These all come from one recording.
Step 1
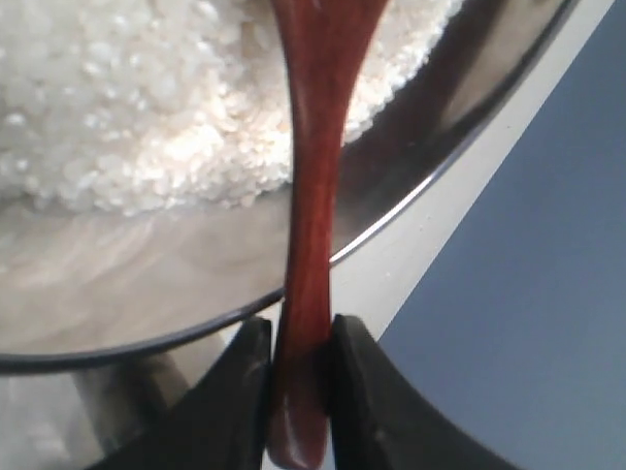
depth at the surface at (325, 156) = 0.092 metres
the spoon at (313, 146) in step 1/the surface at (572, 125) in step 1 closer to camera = The spoon at (313, 146) in step 1
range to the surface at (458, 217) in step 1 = 0.408 metres
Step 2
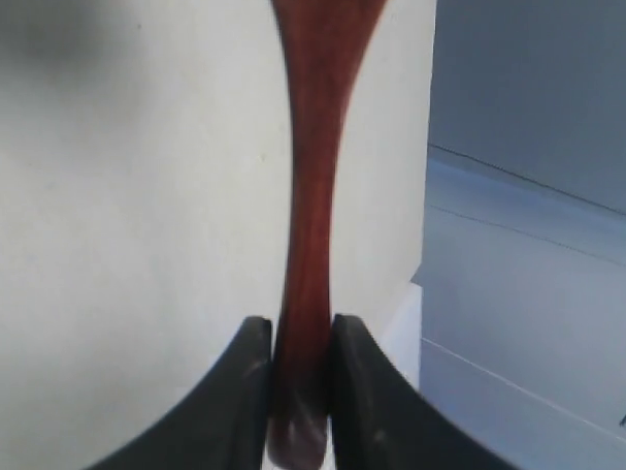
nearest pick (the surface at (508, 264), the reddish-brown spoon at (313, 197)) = The reddish-brown spoon at (313, 197)
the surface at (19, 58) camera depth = 0.160 metres
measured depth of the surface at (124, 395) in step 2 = 0.266 metres
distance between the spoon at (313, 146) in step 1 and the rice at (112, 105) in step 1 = 0.034 metres
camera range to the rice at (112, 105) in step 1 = 0.081 metres
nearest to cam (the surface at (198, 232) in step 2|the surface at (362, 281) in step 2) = The surface at (198, 232) in step 2
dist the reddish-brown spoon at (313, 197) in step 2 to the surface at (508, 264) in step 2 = 0.905 metres
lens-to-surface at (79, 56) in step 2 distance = 0.177 metres
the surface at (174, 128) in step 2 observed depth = 0.227 metres
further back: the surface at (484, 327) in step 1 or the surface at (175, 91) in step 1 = The surface at (484, 327) in step 1
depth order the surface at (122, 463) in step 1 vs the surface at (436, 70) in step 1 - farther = The surface at (436, 70) in step 1
